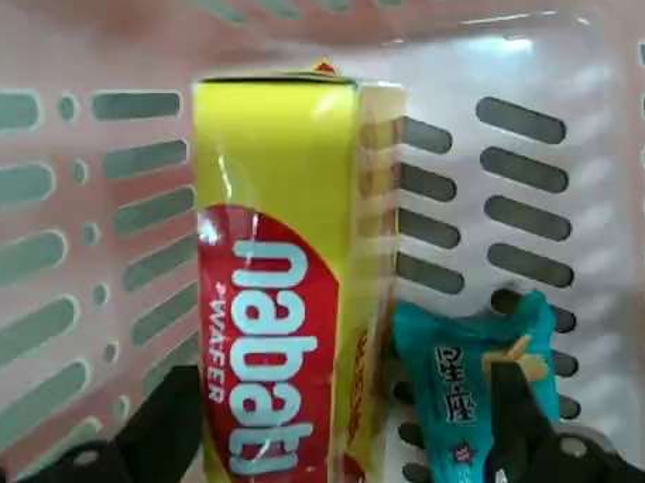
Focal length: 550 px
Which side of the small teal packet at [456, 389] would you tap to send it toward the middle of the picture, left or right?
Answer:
Right.
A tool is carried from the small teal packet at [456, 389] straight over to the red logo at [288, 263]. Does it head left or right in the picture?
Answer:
Left.
